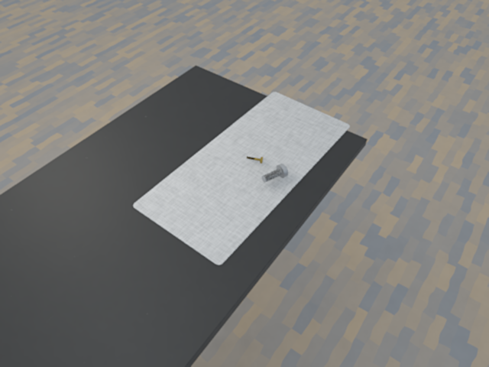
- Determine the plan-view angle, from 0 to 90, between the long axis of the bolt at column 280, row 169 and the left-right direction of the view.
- 33°
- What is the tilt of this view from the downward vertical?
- 43°
